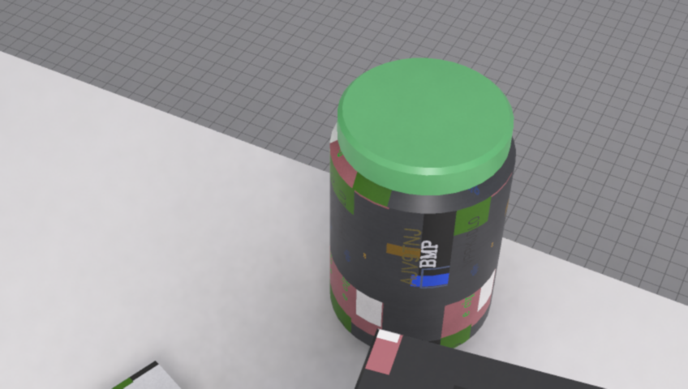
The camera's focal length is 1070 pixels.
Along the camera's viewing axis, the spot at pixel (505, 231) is 55.9 inches out.
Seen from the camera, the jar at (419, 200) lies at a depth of 16.5 inches.
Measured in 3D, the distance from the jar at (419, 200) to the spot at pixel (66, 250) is 8.2 inches.
